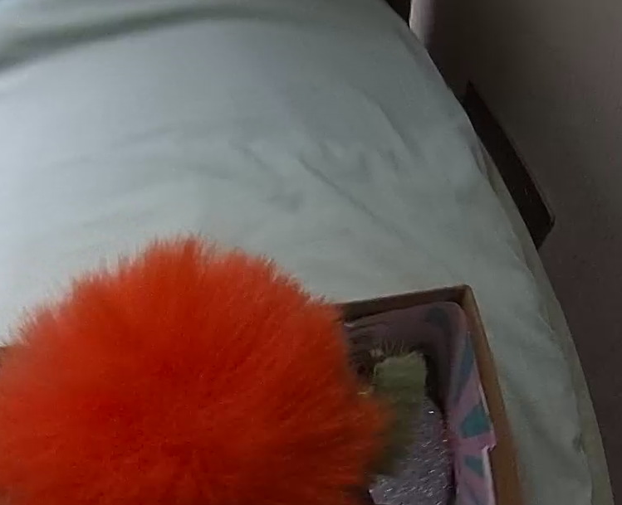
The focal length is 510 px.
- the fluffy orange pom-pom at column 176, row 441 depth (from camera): 2.3 inches
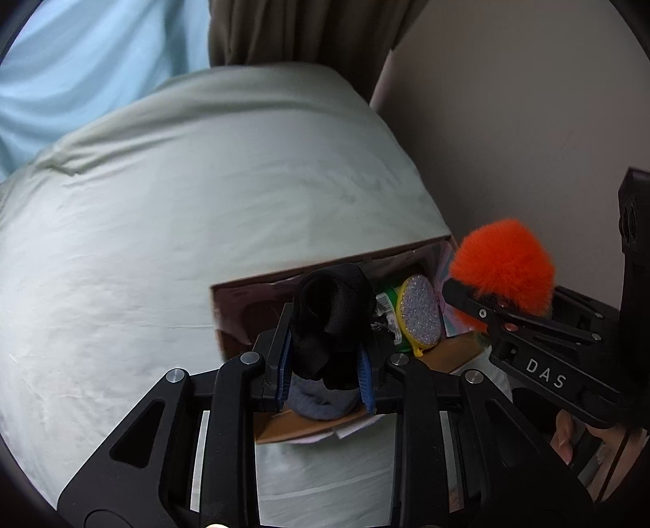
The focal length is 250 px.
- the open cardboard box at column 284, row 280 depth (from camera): 10.3 inches
